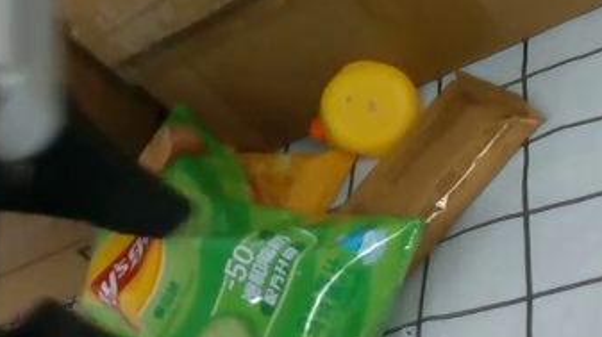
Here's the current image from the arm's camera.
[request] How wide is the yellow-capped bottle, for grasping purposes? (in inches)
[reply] 2.0
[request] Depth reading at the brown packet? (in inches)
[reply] 18.9
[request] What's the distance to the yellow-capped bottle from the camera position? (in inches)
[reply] 20.5
